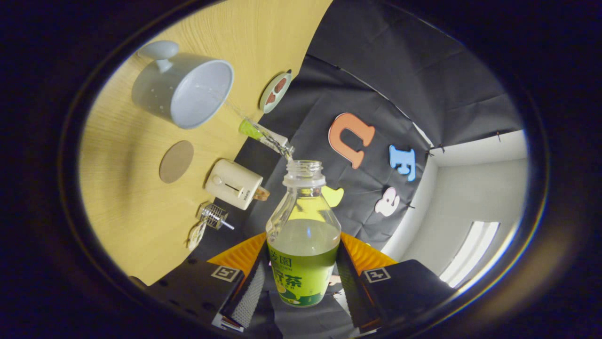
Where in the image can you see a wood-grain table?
(141, 226)

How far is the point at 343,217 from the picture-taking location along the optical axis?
90.2cm

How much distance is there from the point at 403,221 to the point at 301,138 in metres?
1.23

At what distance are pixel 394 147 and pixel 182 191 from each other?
1229mm

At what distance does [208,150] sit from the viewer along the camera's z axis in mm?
390

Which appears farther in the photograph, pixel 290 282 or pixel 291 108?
pixel 291 108

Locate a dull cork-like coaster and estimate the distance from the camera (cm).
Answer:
(176, 161), 25.3 cm

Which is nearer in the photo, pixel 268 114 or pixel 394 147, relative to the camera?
pixel 268 114

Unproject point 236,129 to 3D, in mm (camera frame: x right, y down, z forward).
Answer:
(-254, -183, 496)

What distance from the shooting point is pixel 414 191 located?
109.7 cm

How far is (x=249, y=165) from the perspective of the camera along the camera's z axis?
694 mm

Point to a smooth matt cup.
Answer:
(183,90)

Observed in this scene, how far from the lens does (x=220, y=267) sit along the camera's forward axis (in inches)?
2.50

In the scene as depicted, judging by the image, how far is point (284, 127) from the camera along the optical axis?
2.357 feet

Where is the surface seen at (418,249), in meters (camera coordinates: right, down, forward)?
(1.130, 0.884, 0.978)

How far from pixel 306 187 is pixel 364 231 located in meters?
1.08

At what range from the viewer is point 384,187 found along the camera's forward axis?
0.97 meters

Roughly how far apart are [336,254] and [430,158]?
1650mm

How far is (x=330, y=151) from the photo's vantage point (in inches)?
31.98

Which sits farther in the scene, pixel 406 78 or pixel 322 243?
pixel 406 78
